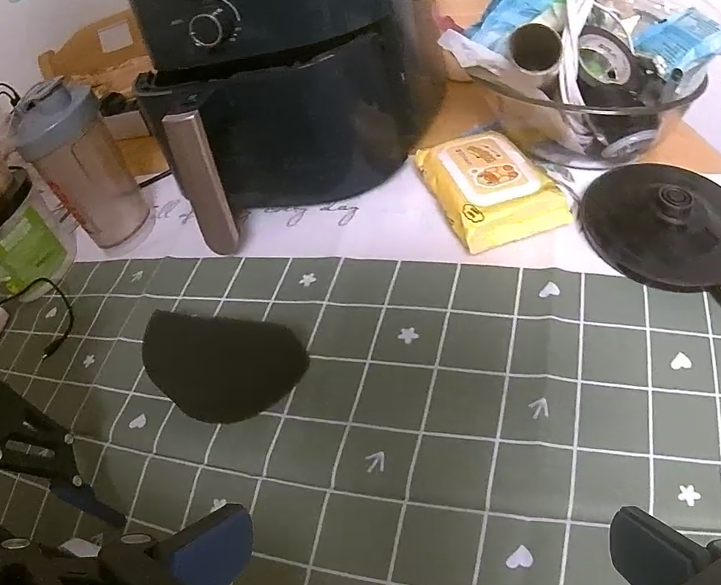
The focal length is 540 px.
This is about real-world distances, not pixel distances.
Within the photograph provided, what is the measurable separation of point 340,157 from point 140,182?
308 millimetres

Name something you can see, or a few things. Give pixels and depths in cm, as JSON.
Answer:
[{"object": "yellow wipes pack", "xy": [493, 193], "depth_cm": 41.7}, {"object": "black air fryer", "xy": [288, 54], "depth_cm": 42.1}]

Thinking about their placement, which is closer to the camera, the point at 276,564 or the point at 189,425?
the point at 276,564

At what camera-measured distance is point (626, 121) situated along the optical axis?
39.1 centimetres

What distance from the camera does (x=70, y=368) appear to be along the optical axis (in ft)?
1.512

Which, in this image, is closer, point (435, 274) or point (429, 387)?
point (429, 387)

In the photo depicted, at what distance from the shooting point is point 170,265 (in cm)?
51.6

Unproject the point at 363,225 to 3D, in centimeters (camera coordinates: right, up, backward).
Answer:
(0.2, 5.9, -48.2)

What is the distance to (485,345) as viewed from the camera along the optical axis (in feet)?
1.213

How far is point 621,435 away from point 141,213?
49.8 centimetres

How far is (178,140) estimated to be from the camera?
40.2 centimetres

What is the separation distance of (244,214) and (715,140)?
25.14 inches

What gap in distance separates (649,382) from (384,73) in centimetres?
32.6

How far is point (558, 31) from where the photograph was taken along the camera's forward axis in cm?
38.8

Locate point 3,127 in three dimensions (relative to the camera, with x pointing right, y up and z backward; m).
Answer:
(-0.598, 0.296, -0.746)

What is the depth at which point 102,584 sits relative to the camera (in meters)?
0.074

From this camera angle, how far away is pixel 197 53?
1.422ft
